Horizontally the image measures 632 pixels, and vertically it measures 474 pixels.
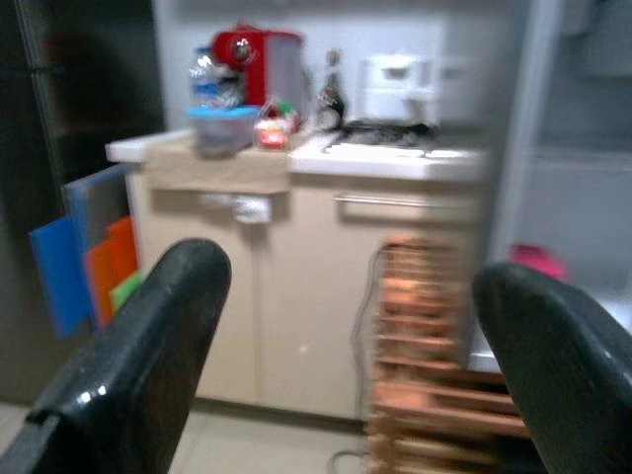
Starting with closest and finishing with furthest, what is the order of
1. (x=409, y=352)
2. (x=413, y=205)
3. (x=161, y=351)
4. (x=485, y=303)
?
(x=161, y=351)
(x=485, y=303)
(x=409, y=352)
(x=413, y=205)

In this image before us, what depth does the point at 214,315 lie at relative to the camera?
0.309 feet

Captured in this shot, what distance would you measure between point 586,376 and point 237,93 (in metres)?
1.12

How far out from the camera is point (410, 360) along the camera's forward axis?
1.572ft

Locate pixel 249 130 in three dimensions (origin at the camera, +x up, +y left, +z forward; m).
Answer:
(0.222, 0.139, 0.828)

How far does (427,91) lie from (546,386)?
105.0cm

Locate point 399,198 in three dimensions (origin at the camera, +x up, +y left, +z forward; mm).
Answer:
(81, -170, 826)

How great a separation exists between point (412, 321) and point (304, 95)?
853mm

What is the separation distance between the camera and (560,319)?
0.07 meters

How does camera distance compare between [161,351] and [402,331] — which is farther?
[402,331]

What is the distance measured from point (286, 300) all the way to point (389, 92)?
1.844ft

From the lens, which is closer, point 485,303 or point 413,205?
point 485,303

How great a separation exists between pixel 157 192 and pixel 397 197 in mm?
529

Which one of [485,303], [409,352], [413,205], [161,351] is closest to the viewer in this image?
[161,351]

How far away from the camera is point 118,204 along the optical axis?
95.1 centimetres

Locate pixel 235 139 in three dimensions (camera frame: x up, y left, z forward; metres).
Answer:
(0.203, 0.167, 0.827)

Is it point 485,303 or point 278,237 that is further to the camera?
point 278,237

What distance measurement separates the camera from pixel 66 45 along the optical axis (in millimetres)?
893

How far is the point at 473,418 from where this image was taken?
402mm

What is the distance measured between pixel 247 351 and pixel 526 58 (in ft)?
2.98

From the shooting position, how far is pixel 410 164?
782mm

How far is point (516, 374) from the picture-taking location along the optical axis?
8.5 cm

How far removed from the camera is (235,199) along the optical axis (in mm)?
866
